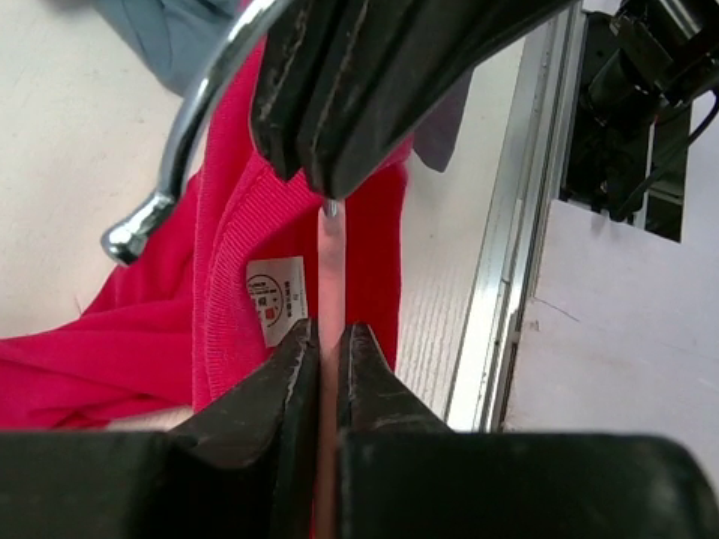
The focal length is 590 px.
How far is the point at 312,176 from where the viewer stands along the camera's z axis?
0.07m

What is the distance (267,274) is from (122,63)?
39.0 centimetres

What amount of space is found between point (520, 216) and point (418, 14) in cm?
43.9

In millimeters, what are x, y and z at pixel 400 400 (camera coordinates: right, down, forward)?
(6, 21, 94)

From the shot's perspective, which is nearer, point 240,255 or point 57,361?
point 240,255

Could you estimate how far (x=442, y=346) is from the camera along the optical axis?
43.9cm

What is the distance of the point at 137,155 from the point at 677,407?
0.46 metres

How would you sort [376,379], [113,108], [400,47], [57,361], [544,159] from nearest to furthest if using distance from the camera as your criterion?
[400,47], [376,379], [57,361], [113,108], [544,159]

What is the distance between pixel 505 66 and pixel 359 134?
506mm

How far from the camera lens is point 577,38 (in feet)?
1.81

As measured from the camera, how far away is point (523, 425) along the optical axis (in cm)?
42.8

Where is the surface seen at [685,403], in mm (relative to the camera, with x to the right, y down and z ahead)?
(253, 104, 455)

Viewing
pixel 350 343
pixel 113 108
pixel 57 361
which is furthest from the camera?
pixel 113 108

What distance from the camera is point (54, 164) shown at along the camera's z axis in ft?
1.43

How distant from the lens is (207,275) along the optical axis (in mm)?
157

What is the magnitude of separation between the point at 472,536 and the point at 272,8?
0.06 metres

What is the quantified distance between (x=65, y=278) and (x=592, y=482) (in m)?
0.44

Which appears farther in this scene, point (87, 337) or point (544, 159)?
point (544, 159)

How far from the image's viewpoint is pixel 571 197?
1.625ft

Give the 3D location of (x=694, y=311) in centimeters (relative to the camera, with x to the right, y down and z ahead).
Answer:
(27.5, 3.5, 48.2)

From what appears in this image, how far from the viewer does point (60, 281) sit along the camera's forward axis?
41.0 centimetres

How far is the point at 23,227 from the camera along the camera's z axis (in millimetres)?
418
